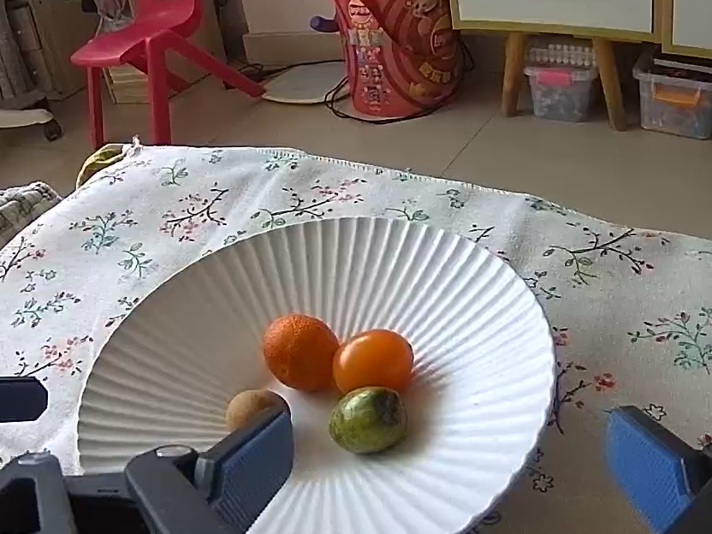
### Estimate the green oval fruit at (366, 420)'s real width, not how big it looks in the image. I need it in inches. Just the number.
1.3

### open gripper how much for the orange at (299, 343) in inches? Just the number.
1.3

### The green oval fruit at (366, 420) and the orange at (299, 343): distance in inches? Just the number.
2.1

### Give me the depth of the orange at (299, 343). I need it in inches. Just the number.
11.0

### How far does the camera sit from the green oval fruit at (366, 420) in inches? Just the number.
9.8

